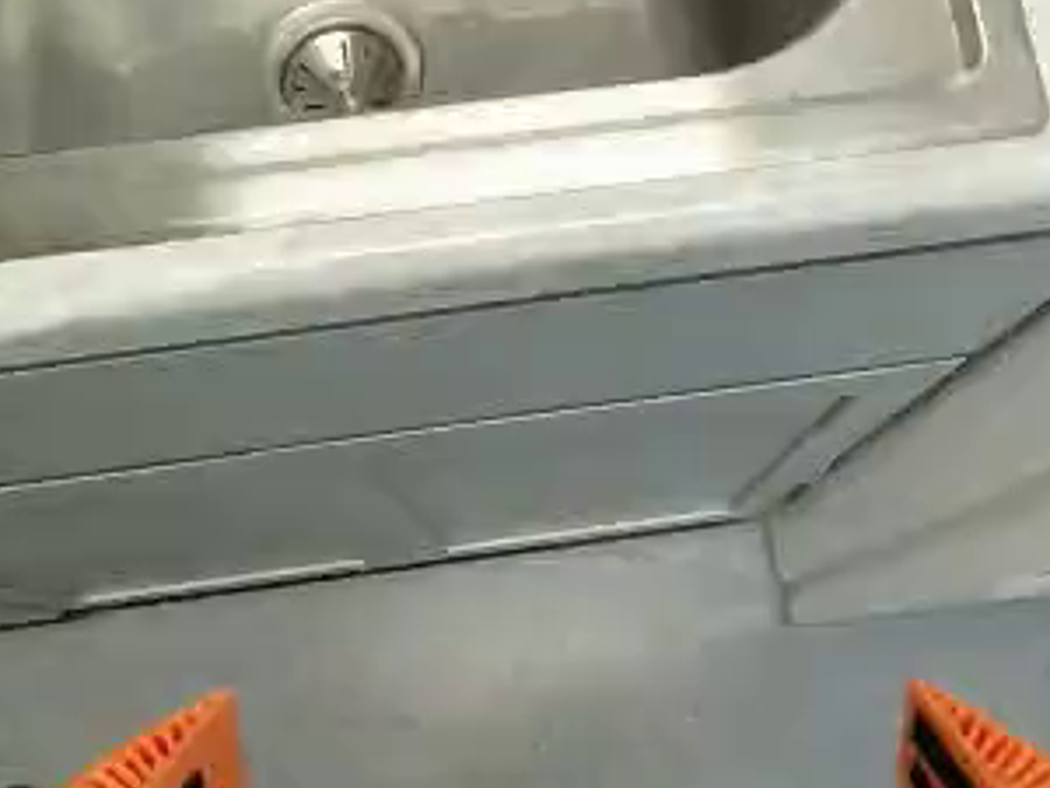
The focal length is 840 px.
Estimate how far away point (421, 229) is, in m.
0.313
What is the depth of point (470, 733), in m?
1.145
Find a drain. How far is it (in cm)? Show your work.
Location: (348, 61)
Edges: (278, 59), (418, 59)
Span in the image = 418 - 278 = 140 px
Actual span: about 9.4 cm
Distance from the camera = focal length * actual span / span in the image = 840 * 9.4 / 140 = 56.4 cm
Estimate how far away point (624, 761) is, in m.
1.139
